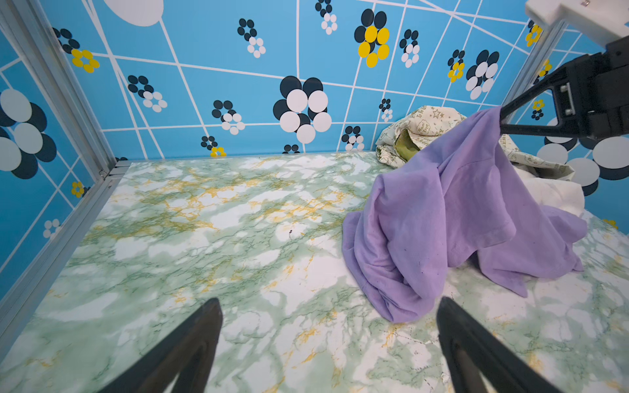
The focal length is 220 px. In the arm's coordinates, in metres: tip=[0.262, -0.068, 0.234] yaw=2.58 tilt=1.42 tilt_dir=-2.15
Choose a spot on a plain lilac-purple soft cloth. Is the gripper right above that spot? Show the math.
Plain lilac-purple soft cloth: at (453, 205)
Where the gripper would land: below the image
Gap right in the image: about 0.188 m
Gap up in the image: about 0.181 m
Image right, in the arm's axes = (cos(yaw), sin(yaw)) = (cos(2.58), sin(2.58)) = (-0.846, 0.533)
Image up, in the arm's axes = (-sin(yaw), cos(yaw)) = (-0.533, -0.846)
Move = gap right * image right + gap up * image up = 0.188 * (-0.846, 0.533) + 0.181 * (-0.533, -0.846) = (-0.256, -0.053) m
Target = tip + move = (0.262, -0.068) + (-0.256, -0.053) = (0.006, -0.121) m
Length of the move = sqrt((-0.256)^2 + (-0.053)^2) = 0.261 m
Lined up (within 0.02 m)? 0.261 >= 0.02, so no
